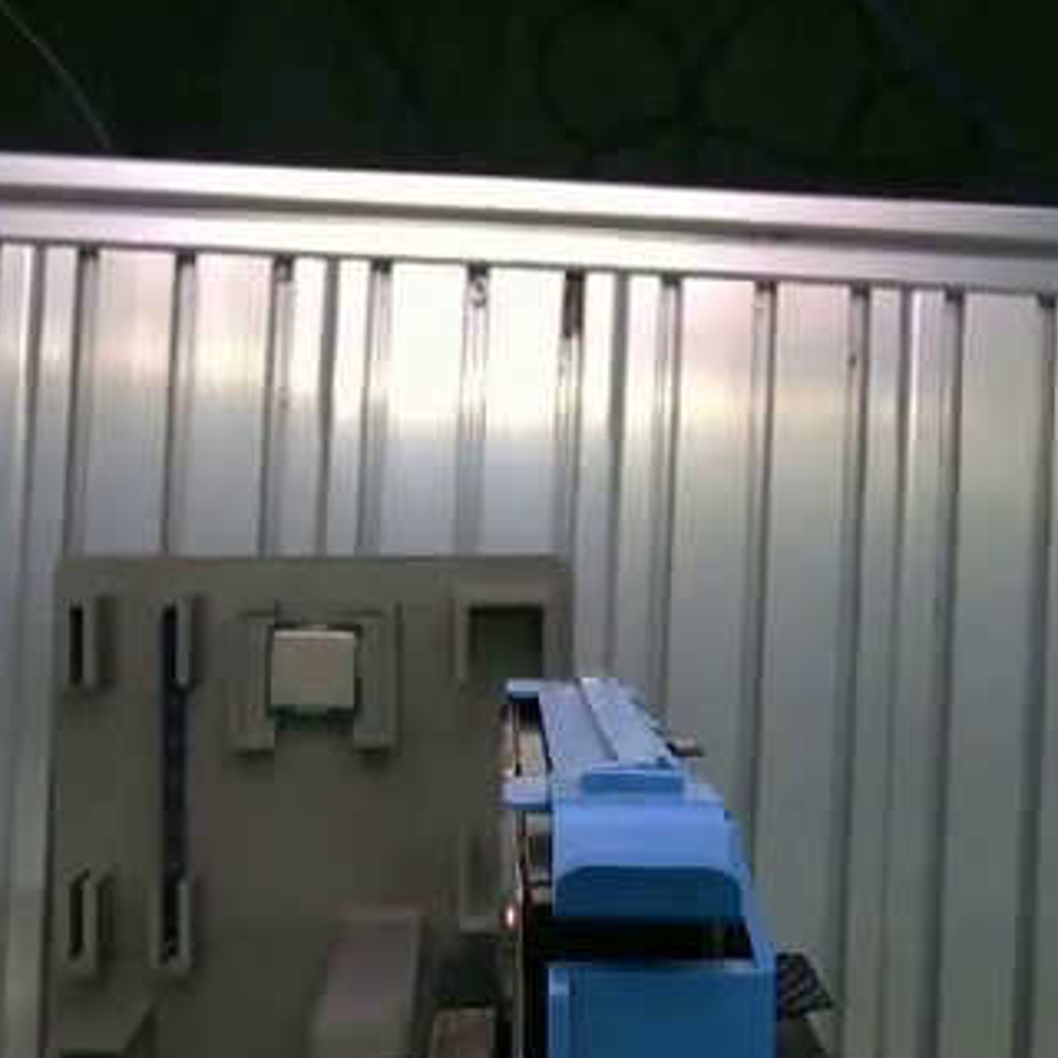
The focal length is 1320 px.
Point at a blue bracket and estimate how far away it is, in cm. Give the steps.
Pixel: (659, 1046)
Edges: (550, 978), (771, 956)
Size in pixels = √((771 - 550)² + (978 - 956)²) = 222 px
Physical size ≈ 2.1 cm
Distance from the camera = focal length · physical size / size in pixels = 1320 · 2.1 / 222 = 12.5 cm
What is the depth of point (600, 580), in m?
0.54
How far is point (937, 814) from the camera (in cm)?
54.7
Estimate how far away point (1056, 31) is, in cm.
141.6
